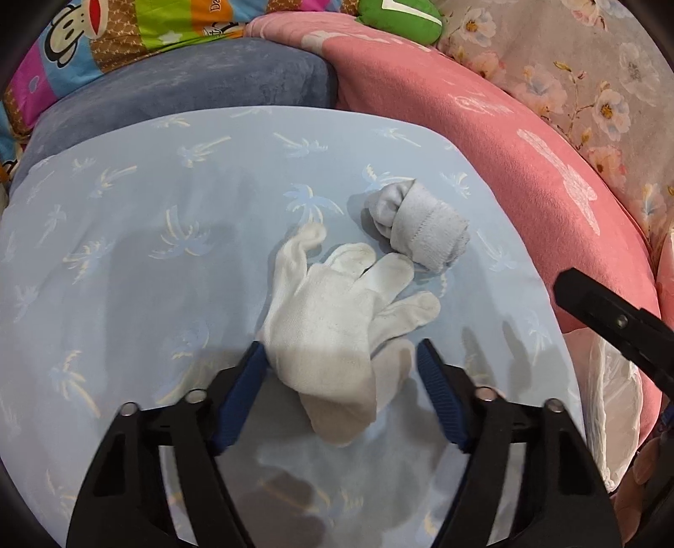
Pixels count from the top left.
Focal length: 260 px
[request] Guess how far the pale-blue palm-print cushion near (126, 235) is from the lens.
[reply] about 13.0 centimetres
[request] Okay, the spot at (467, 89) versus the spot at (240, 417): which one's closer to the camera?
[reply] the spot at (240, 417)
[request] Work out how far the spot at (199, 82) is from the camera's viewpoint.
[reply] about 30.2 centimetres
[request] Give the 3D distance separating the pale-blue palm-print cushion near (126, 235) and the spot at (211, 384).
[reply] about 13.3 centimetres
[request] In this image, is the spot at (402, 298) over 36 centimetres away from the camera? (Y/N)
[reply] N
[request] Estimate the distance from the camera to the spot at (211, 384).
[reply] about 7.6 centimetres
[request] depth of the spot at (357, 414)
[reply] about 9.9 centimetres
